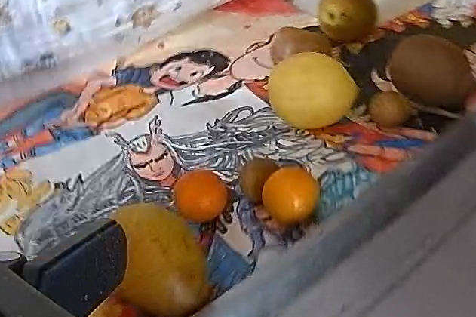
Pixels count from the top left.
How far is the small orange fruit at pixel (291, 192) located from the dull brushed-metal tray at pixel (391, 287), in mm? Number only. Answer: 82
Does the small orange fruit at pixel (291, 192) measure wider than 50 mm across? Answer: No
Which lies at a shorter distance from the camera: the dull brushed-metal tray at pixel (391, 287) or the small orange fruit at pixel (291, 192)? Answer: dull brushed-metal tray
